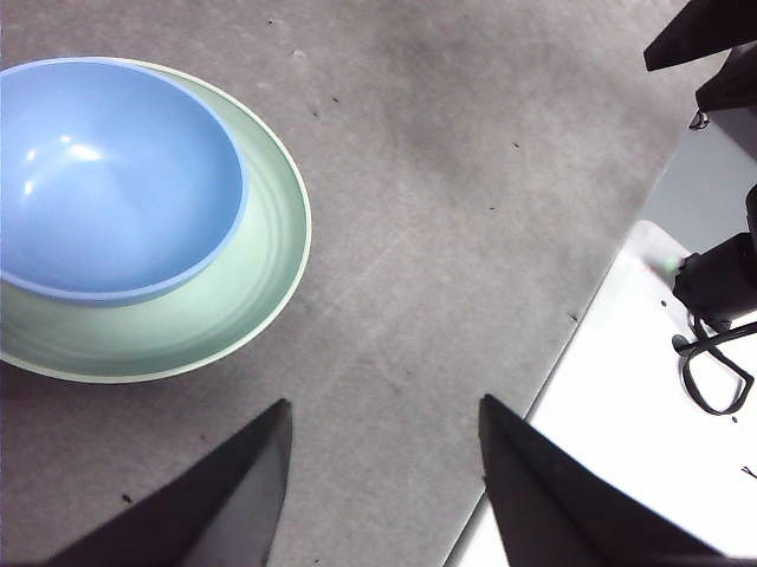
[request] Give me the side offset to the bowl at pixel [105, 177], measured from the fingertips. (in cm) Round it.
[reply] 15cm left or so.
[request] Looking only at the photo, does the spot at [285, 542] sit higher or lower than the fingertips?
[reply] In the photo, the spot at [285, 542] appears lower than the fingertips.
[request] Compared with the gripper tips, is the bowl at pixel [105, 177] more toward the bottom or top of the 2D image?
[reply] The bowl at pixel [105, 177] is closer to the top edge than the gripper tips.
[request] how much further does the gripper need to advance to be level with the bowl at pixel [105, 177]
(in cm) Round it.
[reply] Still 18cm.
